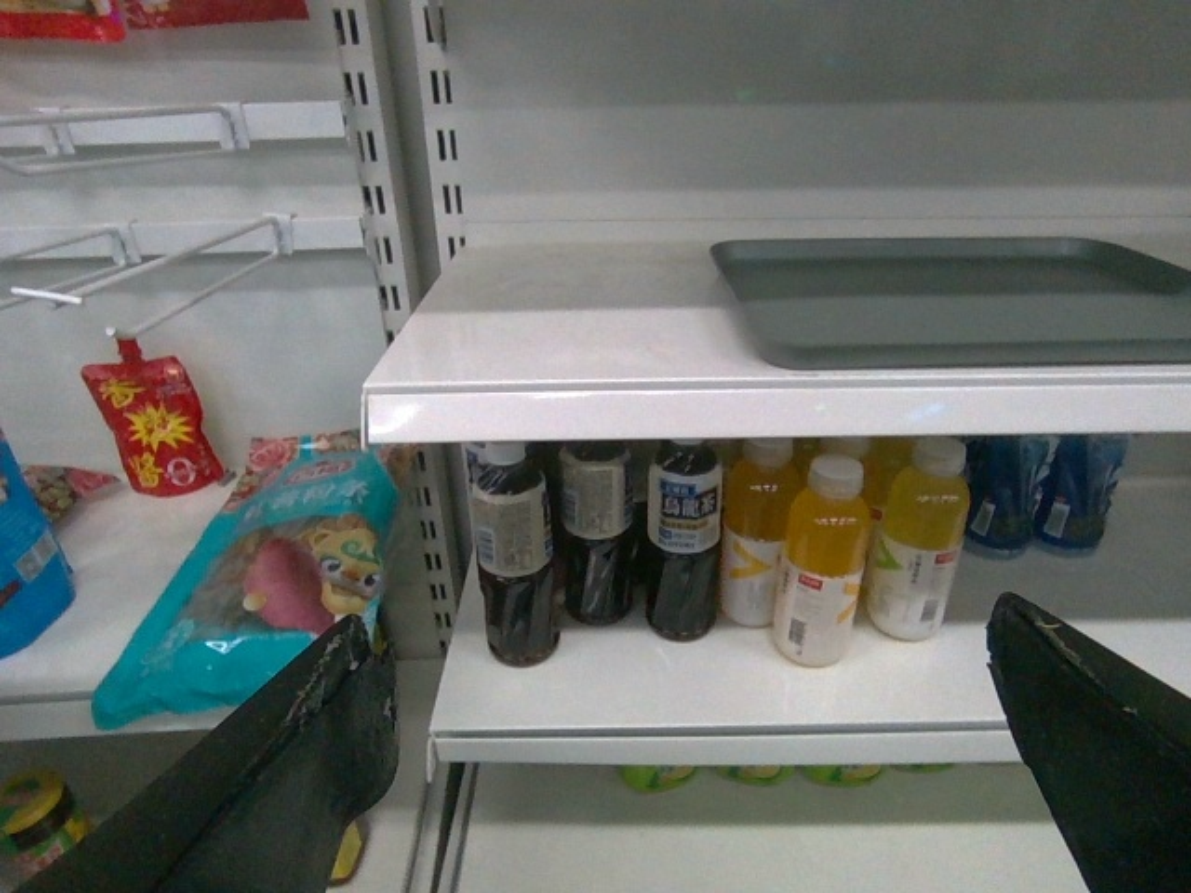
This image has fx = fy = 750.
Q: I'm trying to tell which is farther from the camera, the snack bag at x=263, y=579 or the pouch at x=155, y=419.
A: The pouch.
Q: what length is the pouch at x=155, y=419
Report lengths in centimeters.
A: Roughly 17.4 centimeters.
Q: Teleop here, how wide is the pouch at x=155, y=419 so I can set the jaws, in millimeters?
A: Roughly 94 millimeters.
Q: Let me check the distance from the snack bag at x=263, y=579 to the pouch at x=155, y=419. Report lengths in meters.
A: Roughly 0.289 meters.
